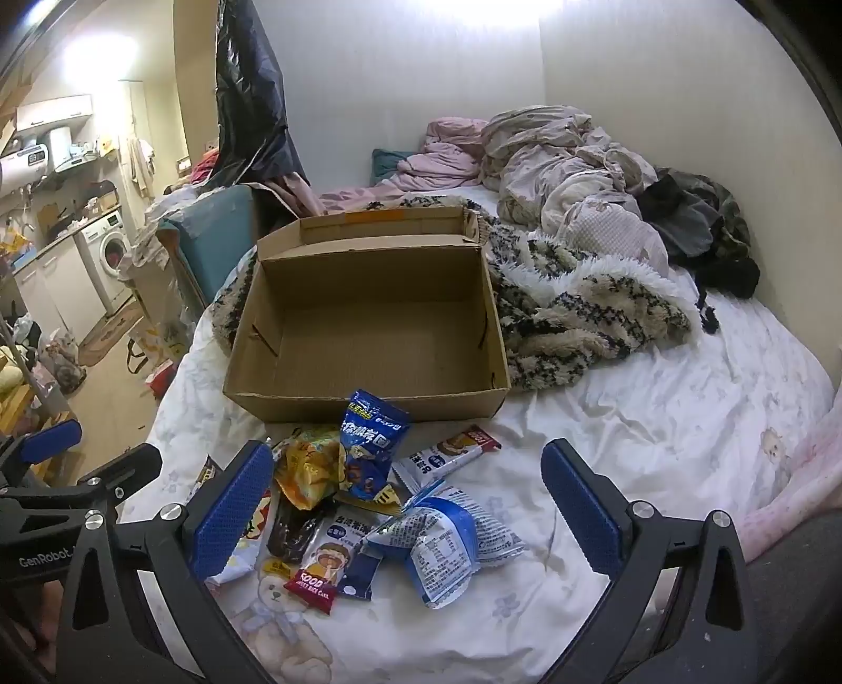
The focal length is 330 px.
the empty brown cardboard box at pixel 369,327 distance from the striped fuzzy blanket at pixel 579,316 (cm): 28.0
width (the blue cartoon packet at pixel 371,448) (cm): 4.4
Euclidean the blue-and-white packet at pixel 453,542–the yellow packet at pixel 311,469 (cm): 13.5
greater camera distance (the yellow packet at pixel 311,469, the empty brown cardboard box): empty brown cardboard box
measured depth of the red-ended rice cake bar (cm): 21.3
